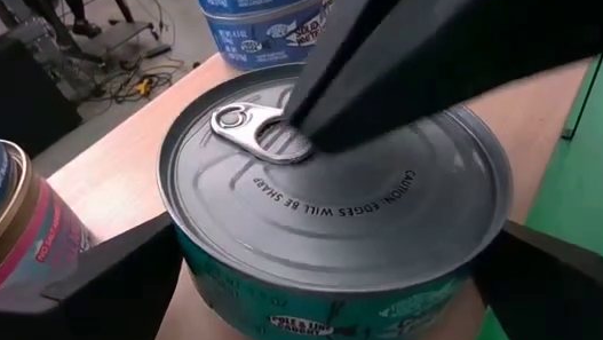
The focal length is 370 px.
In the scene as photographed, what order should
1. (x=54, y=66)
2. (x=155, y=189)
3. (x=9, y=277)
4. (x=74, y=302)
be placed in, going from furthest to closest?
1. (x=54, y=66)
2. (x=155, y=189)
3. (x=9, y=277)
4. (x=74, y=302)

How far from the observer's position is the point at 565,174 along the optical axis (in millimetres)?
291

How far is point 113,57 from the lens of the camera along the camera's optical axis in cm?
281.9

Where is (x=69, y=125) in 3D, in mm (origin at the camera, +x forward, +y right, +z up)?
(2186, -1406, 270)

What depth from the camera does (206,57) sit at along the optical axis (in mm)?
2549

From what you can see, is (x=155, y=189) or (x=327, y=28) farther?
(x=155, y=189)

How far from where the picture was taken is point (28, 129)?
2003 mm

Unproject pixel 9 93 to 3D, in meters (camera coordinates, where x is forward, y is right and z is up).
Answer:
(1.881, -1.535, 0.403)

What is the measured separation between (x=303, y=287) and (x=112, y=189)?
135 millimetres

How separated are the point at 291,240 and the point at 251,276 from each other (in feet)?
0.036

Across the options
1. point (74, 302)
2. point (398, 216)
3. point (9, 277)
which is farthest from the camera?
point (9, 277)

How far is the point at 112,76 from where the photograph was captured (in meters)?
2.652

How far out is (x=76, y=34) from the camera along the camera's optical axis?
300.3 cm

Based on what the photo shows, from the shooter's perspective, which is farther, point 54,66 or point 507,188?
point 54,66

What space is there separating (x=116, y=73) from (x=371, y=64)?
3024mm

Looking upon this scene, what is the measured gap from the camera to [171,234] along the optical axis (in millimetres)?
94

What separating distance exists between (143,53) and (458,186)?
3122 mm

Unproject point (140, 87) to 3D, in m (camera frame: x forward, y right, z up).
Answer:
(2.398, -1.065, 0.544)

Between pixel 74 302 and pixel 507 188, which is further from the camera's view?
pixel 507 188

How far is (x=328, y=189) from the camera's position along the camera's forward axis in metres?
0.085

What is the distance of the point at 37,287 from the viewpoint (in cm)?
6.1

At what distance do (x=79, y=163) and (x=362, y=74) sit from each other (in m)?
0.171
